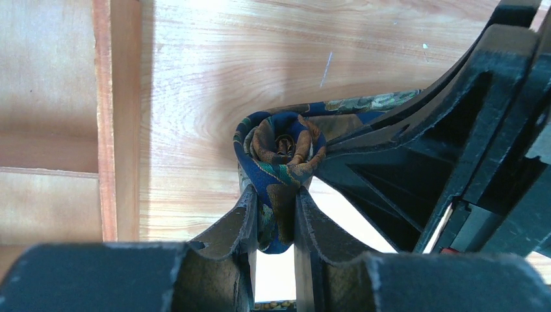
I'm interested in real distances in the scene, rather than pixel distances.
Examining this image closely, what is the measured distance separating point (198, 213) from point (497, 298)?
0.200 metres

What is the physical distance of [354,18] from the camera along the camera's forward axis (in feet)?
0.571

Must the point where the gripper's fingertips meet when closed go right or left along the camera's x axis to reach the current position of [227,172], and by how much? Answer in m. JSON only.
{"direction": "left", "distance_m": 0.037}

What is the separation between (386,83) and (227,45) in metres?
0.111

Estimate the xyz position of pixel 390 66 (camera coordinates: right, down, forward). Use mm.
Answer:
(75, -63, 191)

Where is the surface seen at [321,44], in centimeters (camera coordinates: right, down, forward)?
(2.6, -7.2, 17.7)

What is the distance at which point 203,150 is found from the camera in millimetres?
190

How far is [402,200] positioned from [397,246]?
26 millimetres

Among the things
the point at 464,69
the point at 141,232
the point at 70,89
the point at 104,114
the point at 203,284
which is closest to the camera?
the point at 203,284

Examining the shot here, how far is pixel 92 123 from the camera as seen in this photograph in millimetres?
167

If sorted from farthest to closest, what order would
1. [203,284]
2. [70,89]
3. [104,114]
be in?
[70,89]
[104,114]
[203,284]

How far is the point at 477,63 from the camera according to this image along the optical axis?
2.72 inches

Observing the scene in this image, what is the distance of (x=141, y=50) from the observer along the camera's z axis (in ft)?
0.522

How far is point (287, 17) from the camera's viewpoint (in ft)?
0.546

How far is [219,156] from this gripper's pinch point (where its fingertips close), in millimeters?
64

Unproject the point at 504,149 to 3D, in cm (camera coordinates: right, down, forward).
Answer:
(6.2, -0.2, 7.7)

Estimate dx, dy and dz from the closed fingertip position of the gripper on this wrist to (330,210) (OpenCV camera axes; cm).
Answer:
(4.3, 2.6, 8.4)

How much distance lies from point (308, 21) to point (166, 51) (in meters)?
0.087

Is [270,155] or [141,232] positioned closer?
[270,155]

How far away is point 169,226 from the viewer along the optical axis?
0.210m

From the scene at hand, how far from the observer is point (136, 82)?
0.521 ft

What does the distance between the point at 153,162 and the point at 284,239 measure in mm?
109

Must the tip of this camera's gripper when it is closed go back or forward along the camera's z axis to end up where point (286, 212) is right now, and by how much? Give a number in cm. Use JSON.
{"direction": "back", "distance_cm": 2.3}

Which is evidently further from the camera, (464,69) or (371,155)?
(371,155)

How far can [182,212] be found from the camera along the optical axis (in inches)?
8.16

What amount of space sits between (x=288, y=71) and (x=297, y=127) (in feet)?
0.145
